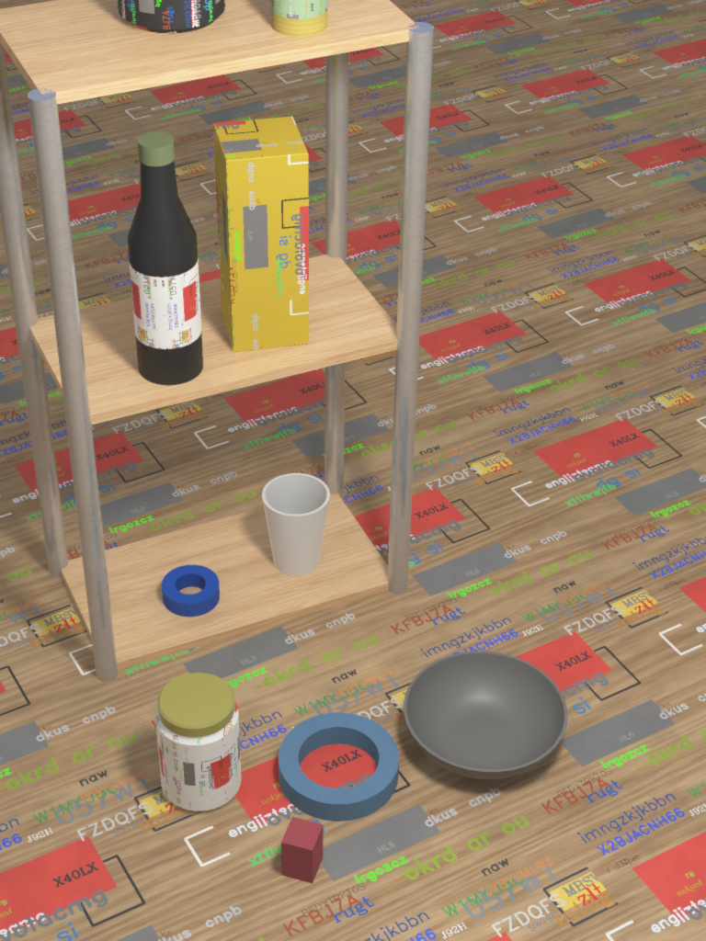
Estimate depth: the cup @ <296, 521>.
About 1.71 m.
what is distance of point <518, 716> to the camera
About 1.62 m.
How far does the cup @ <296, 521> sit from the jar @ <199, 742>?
About 0.31 m.
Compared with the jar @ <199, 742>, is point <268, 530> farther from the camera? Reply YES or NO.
YES.
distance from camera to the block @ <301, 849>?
About 1.44 m.
